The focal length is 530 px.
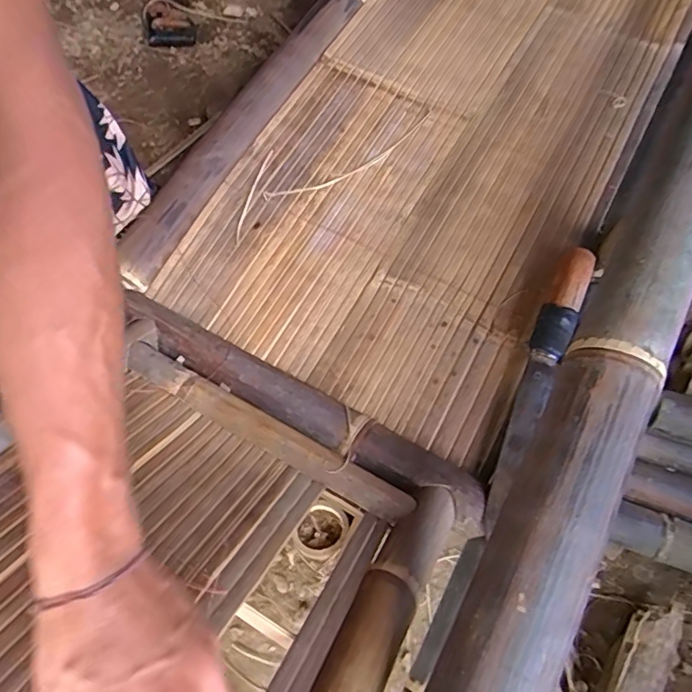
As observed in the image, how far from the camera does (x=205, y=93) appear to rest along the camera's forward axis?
1.172 metres

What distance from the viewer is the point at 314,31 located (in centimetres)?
76.6

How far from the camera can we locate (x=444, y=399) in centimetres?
56.7

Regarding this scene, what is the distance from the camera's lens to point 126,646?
0.772 ft

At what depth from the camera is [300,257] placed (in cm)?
63.8

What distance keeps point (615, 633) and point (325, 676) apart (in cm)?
56.2

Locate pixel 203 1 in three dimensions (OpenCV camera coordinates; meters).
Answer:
(-0.342, -0.828, 1.286)

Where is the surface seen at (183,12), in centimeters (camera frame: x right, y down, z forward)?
(-37.9, -77.6, 124.5)

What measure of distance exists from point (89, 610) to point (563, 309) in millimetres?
496

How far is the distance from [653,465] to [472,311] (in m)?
0.398

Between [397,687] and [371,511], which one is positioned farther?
[397,687]

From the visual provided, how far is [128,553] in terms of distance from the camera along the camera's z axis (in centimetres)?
26.0

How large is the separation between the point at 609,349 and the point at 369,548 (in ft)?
0.854

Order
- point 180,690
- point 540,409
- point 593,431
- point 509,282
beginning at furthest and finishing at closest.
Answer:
point 509,282
point 540,409
point 593,431
point 180,690

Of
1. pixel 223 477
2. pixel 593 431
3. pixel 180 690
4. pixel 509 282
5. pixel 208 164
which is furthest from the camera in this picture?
pixel 208 164

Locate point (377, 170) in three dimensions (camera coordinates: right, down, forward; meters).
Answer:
(0.041, -0.222, 0.678)

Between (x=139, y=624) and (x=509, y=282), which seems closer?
(x=139, y=624)

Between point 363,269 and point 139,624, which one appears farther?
point 363,269

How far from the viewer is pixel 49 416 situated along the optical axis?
24.3 centimetres

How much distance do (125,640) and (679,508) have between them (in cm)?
74.7

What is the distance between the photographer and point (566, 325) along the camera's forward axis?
21.74 inches

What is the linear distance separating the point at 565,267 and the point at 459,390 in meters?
0.186

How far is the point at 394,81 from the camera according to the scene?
728 mm
